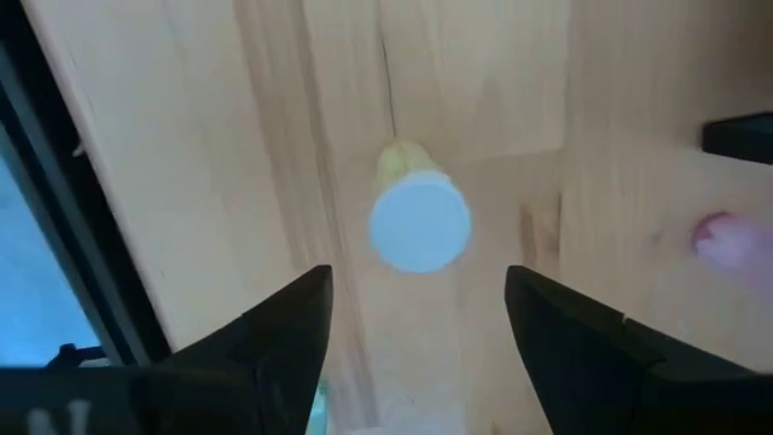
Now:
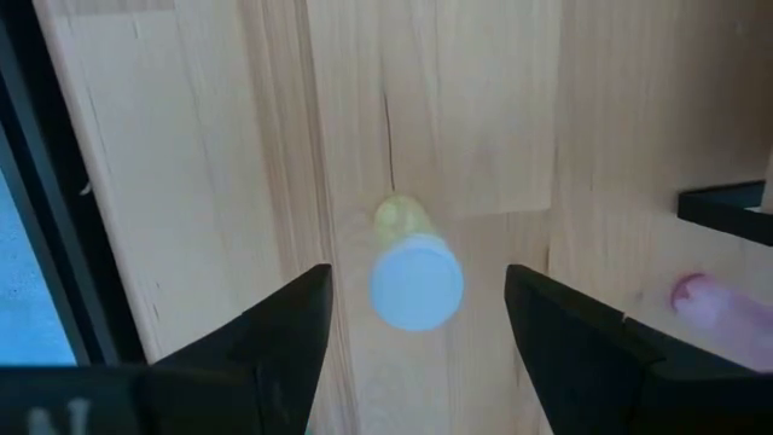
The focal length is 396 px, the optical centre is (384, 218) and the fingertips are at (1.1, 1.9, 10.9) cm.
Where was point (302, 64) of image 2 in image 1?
[291, 5]
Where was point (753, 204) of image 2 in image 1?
out of view
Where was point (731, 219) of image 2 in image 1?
[763, 147]
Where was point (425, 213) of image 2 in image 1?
[430, 157]
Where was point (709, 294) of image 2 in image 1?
[735, 233]
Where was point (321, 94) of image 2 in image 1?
[313, 36]
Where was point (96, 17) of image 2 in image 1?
out of view
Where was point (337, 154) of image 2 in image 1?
[334, 101]
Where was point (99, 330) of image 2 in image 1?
[117, 311]
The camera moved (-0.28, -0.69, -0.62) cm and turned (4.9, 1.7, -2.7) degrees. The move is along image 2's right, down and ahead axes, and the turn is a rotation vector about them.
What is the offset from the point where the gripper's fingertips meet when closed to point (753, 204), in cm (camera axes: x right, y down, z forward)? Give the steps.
Same point in image 1: out of view, so can't triangulate
Depth ≈ 15.9 cm
Right of the camera ≈ 15.0 cm
Down from the camera ≈ -0.6 cm
From the fingertips = (right, down, depth) − fingertips = (15.0, -0.6, 15.9) − (1.1, 1.9, 10.9) = (13.9, -2.5, 5.0) cm
Between the fingers? no
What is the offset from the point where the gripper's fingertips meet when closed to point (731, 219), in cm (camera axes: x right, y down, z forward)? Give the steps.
Same point in image 1: (763, 147)
Lens distortion: small, but the shift is too small to rely on once the turn is undone
Depth ≈ 14.6 cm
Right of the camera ≈ 13.0 cm
Down from the camera ≈ 0.0 cm
From the fingertips = (right, down, depth) − fingertips = (13.0, 0.0, 14.6) − (1.1, 1.9, 10.9) = (11.9, -1.9, 3.7) cm
Between the fingers? no
